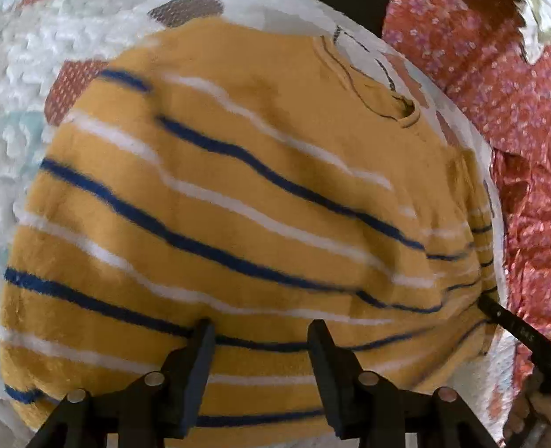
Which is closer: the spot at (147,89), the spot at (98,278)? It looks like the spot at (98,278) is nearer.
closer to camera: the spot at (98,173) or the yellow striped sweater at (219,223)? The spot at (98,173) is the nearer one.
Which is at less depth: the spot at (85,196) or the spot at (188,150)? Pretty sure it's the spot at (85,196).
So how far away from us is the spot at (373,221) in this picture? The depth is 169 mm.
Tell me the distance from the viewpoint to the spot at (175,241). The depth is 113 mm.
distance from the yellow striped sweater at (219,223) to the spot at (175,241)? Around 23 mm, point to point.
